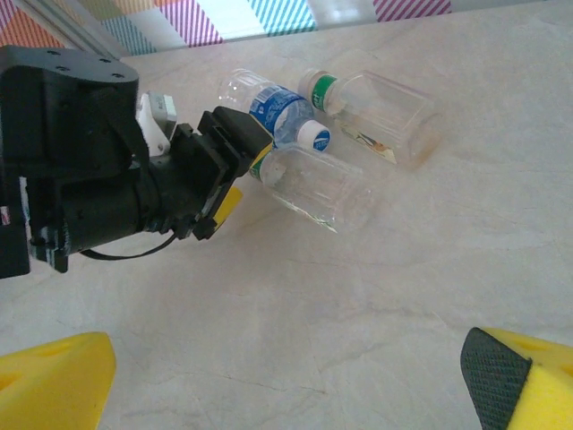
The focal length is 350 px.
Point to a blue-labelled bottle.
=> column 273, row 107
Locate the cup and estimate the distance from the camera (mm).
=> I can't spot any cup.
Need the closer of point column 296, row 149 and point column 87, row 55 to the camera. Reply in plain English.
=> Of the two, point column 296, row 149 and point column 87, row 55, the one nearest the camera is point column 87, row 55.
